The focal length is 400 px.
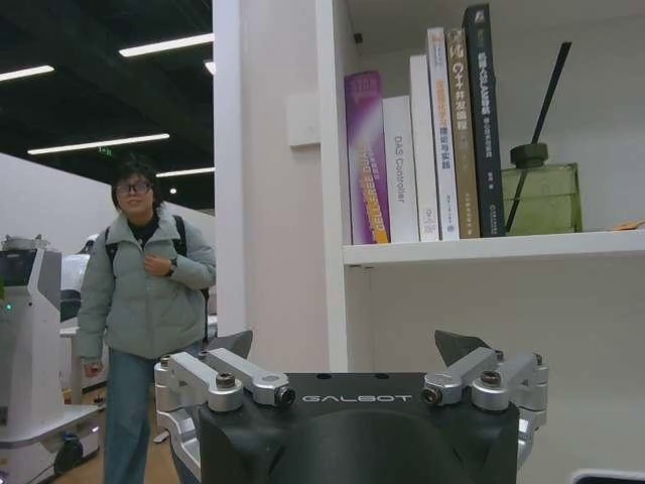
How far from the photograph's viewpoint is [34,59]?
4.313 metres

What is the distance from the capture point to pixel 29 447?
79.51 inches

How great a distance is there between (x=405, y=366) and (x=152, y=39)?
15.956ft

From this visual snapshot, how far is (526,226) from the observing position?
0.454 meters

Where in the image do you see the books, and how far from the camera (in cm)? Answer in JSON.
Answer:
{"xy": [419, 152], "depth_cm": 42.7}

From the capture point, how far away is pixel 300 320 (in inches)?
25.46

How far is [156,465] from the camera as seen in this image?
2.290 m

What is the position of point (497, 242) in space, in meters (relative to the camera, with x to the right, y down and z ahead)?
(0.159, -0.004, 0.354)

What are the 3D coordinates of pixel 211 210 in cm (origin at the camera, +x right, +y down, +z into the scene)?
(-178.0, -58.9, 641.8)

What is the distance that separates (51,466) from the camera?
2.129m

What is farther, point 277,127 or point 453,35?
point 277,127

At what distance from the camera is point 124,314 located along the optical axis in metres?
1.501

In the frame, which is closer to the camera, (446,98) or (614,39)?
(446,98)

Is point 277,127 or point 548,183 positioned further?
point 277,127

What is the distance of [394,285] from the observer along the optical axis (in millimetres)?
603

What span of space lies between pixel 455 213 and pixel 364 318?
18.9 centimetres

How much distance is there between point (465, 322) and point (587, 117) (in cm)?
34.3

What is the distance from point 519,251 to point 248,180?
0.466m
